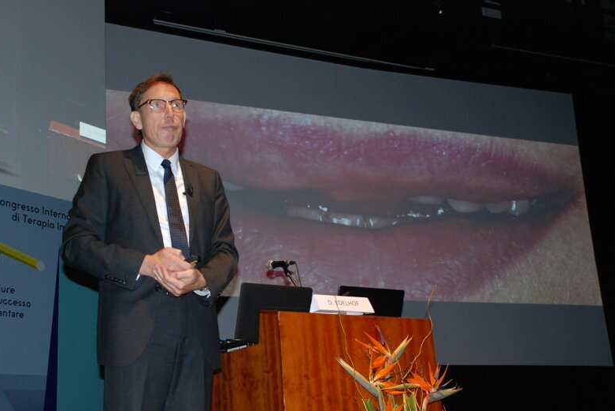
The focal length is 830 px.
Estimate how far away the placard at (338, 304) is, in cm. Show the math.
Opposite edges: (310, 304), (373, 308)
True size ≈ 27.5 cm
Size in pixels = √((373 − 310)² + (308 − 304)²) = 63 px
Distance from the camera = focal length × true size ÷ size in pixels = 830 × 27.5 ÷ 63 = 362.3 cm
